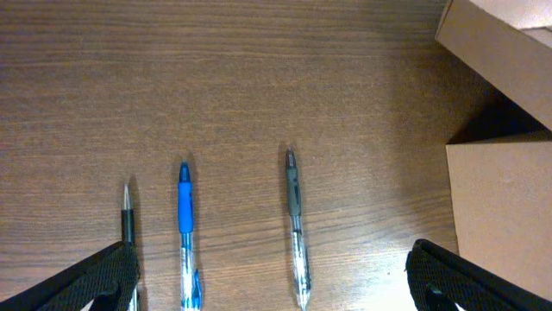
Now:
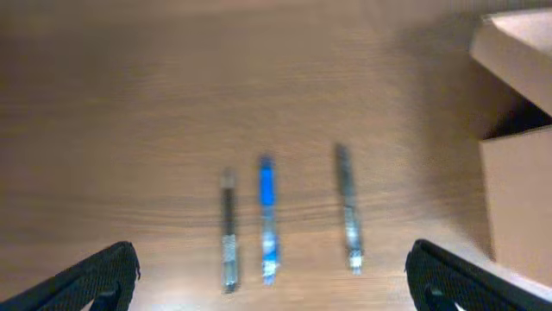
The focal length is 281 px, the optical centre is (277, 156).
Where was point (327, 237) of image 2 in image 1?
[267, 268]
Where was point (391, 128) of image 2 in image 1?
[349, 126]
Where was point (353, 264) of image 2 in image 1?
[301, 301]
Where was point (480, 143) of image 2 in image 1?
[448, 148]
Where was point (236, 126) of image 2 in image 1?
[139, 119]
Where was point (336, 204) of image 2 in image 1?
[280, 226]
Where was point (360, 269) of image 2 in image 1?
[309, 305]
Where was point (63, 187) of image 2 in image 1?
out of view
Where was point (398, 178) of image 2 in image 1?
[356, 190]
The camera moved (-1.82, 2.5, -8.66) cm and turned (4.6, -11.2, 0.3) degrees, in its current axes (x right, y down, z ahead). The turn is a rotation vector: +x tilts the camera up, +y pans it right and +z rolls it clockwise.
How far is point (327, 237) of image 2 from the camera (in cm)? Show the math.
Match in image 1: (267, 268)
Lens distortion: small
With the camera's turn undone = (267, 268) rotated by (-4.6, 11.2, -0.3) degrees = (324, 297)
Disparity in y = 297 - 237 = 60 px
Pixels from centre = 297 - 156 = 141 px
Depth = (focal length * move down - pixels from centre * move ahead) / disparity = (281 * 2.5 - 141 * (-8.66)) / 60 = (702.5 - (-1221.06)) / 60 = 1923.56 / 60 = 32.1 cm
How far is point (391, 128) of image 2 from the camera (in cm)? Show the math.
Match in image 1: (349, 126)
Lens distortion: small
With the camera's turn undone = (349, 126) rotated by (-4.6, 11.2, -0.3) degrees = (411, 147)
Disparity in x = 411 - 391 = 20 px
Pixels from centre = 411 - 277 = 134 px
Depth = (focal length * move right - pixels from centre * move ahead) / disparity = (281 * (-1.82) - 134 * (-8.66)) / 20 = (-511.42 - (-1160.44)) / 20 = 649.02 / 20 = 32.5 cm
